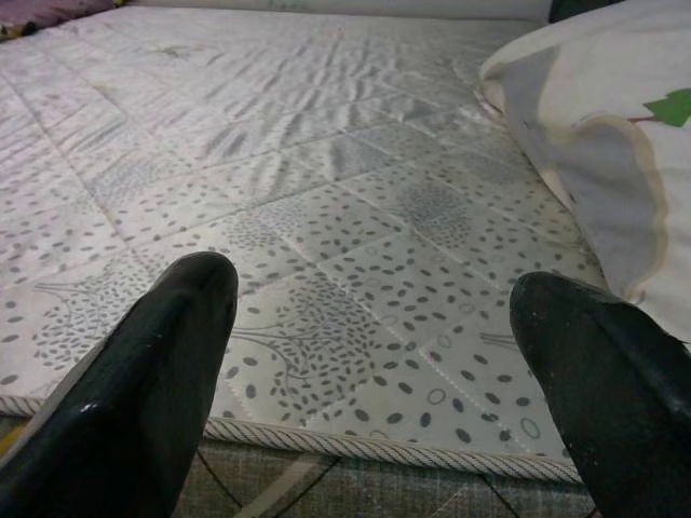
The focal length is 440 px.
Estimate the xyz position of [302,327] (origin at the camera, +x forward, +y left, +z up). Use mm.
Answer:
(280, 30, -46)

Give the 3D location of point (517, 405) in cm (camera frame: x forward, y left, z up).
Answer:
(24.2, -9.3, -8.3)

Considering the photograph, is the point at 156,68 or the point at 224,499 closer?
the point at 224,499

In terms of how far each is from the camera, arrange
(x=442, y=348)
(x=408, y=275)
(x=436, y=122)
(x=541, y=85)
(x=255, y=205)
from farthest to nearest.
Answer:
(x=436, y=122) → (x=541, y=85) → (x=255, y=205) → (x=408, y=275) → (x=442, y=348)

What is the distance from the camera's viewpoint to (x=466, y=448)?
220 millimetres

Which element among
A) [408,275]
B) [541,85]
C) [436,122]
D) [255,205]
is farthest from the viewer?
[436,122]

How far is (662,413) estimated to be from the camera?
0.058 metres

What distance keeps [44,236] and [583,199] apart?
429 mm

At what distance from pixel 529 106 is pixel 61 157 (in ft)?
1.660

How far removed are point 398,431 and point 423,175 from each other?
305mm

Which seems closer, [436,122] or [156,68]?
[436,122]

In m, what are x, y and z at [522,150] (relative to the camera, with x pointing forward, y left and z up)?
(0.541, -0.214, 0.131)

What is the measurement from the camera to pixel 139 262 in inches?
12.95

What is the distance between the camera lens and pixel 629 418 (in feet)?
0.209

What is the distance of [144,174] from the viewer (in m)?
0.444

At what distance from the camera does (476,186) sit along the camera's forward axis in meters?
0.460

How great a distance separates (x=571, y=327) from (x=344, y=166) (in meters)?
0.415

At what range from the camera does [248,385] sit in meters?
0.244

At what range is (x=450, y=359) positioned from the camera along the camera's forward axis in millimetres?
265

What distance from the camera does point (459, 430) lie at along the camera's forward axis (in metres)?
0.228

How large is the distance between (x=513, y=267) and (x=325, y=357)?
0.578 feet

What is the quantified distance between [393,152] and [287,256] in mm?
234

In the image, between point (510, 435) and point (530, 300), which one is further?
point (510, 435)
